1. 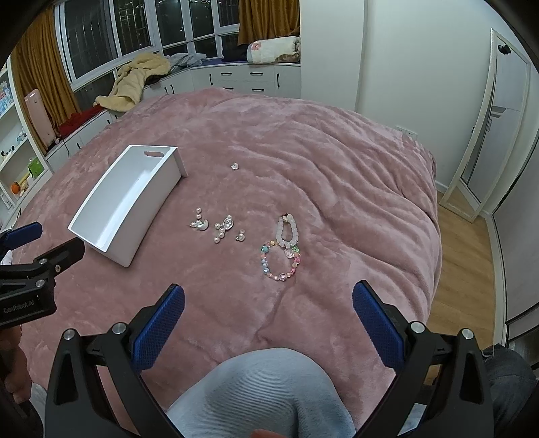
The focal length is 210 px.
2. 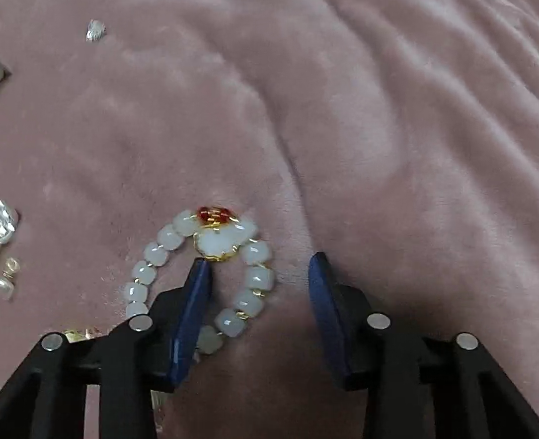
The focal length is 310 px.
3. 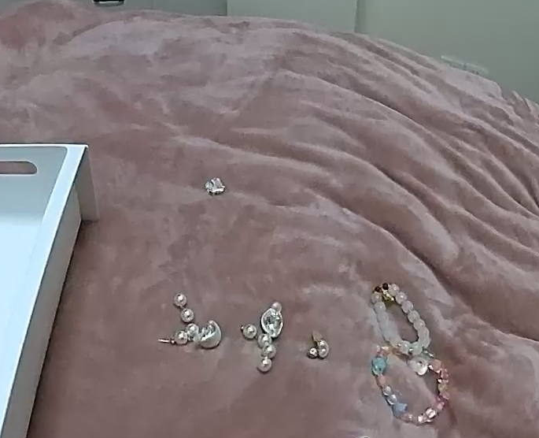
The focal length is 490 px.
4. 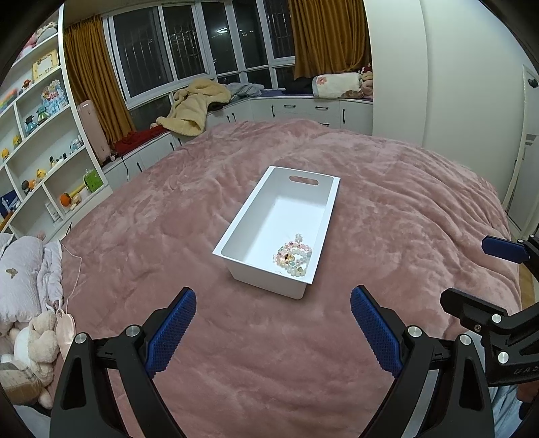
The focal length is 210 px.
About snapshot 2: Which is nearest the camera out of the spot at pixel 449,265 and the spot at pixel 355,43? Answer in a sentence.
Comparing the spot at pixel 449,265 with the spot at pixel 355,43, the nearer to the camera is the spot at pixel 449,265.
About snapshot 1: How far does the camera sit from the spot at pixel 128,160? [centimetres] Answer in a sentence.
The camera sees the spot at pixel 128,160 at a depth of 45.5 cm.
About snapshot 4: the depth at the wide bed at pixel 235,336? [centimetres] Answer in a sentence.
From where the picture was taken, the wide bed at pixel 235,336 is about 34.7 cm away.
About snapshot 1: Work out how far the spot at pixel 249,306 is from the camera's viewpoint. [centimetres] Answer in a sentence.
Along the camera's viewing axis, the spot at pixel 249,306 is 30.0 cm out.
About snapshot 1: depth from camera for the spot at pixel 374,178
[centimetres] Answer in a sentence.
The z-distance from the camera to the spot at pixel 374,178 is 44.0 cm.
